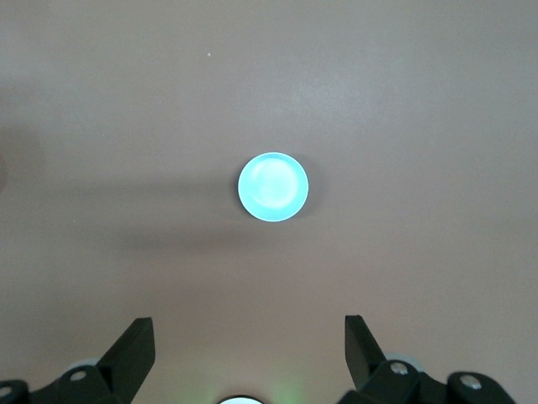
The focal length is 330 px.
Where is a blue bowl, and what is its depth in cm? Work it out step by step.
Pixel: (273, 181)
Edge pixels: (238, 187), (308, 187)
Size in pixels = 308 − 238 = 70 px
Physical size ≈ 12.0 cm
Distance from the camera = focal length × physical size / size in pixels = 330 × 12.0 / 70 = 56.6 cm
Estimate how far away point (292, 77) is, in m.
0.550
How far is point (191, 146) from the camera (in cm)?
57.6
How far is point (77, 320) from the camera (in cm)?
64.8
